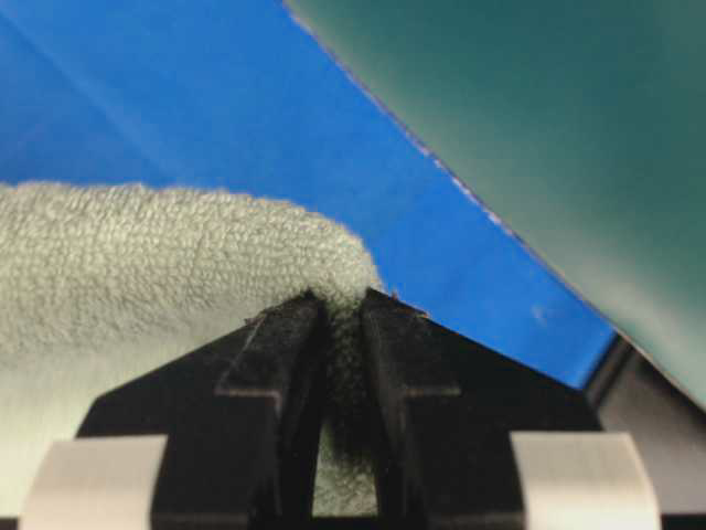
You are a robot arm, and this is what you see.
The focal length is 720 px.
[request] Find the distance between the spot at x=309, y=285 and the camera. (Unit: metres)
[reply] Around 0.145 metres.
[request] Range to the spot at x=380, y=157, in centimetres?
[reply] Around 46.0 centimetres.
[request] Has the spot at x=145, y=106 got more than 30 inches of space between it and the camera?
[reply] No.
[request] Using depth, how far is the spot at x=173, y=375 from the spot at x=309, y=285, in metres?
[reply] Around 0.052 metres.
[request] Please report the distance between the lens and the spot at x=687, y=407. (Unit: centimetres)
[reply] Around 52.7 centimetres.
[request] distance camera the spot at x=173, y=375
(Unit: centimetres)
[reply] Around 9.7 centimetres.
